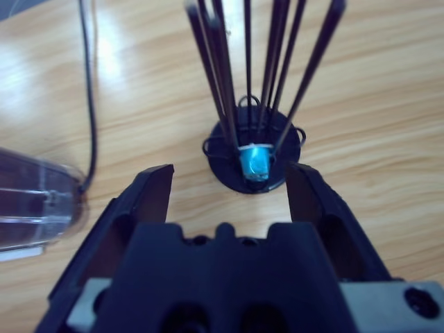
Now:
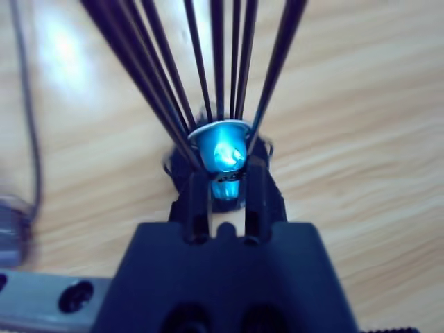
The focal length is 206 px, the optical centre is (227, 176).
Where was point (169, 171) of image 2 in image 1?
[207, 151]
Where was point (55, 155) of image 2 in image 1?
[110, 134]
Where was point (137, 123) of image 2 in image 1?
[181, 109]
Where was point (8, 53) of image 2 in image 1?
[73, 45]
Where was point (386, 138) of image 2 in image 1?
[421, 133]
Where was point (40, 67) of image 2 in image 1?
[101, 58]
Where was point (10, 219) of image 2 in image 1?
[68, 184]
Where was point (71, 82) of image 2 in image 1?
[127, 72]
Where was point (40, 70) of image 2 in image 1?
[101, 61]
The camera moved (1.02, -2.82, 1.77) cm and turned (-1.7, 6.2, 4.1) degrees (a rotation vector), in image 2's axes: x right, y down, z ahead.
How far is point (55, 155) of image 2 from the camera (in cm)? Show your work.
Match in image 1: (110, 134)
Lens distortion: small
With the camera's turn undone = (110, 134) rotated by (1.7, -6.2, -4.1) degrees = (74, 134)
Parallax in y = 134 - 155 = -21 px
Pixels from centre = 134 - 176 = -42 px
Depth = (focal length * move down - pixels from centre * move ahead) / parallax = (206 * (-2.82) - (-42) * 1.77) / (-21) = (-580.92 - (-74.34)) / (-21) = -506.58 / (-21) = 24.1 cm
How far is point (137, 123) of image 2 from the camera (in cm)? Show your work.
Match in image 1: (181, 109)
Lens distortion: small
With the camera's turn undone = (181, 109) rotated by (1.7, -6.2, -4.1) degrees = (151, 104)
Parallax in y = 104 - 123 = -19 px
Pixels from centre = 104 - 176 = -72 px
Depth = (focal length * move down - pixels from centre * move ahead) / parallax = (206 * (-2.82) - (-72) * 1.77) / (-19) = (-580.92 - (-127.44)) / (-19) = -453.48 / (-19) = 23.9 cm
